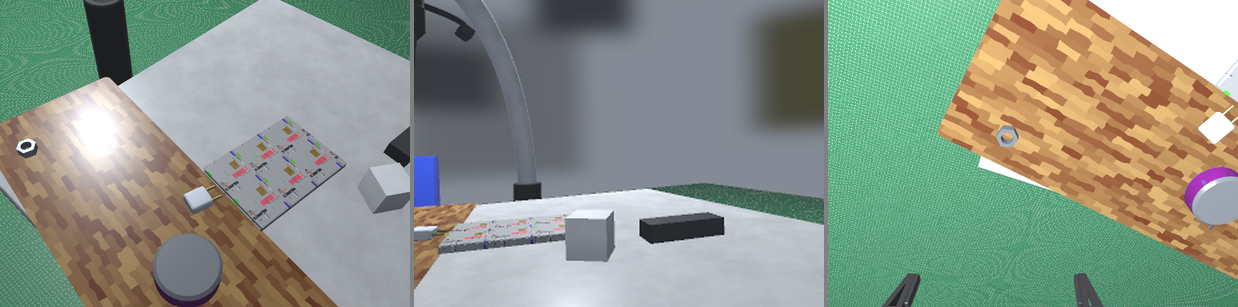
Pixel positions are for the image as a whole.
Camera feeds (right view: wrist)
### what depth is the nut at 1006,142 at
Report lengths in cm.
43.9 centimeters.

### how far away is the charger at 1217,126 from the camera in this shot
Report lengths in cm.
42.6 centimeters.

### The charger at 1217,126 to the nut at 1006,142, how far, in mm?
280 millimeters.

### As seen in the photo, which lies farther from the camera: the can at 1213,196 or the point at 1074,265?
The point at 1074,265.

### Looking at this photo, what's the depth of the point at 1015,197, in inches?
50.6 inches.

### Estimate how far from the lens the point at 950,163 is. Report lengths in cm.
120.8 centimeters.

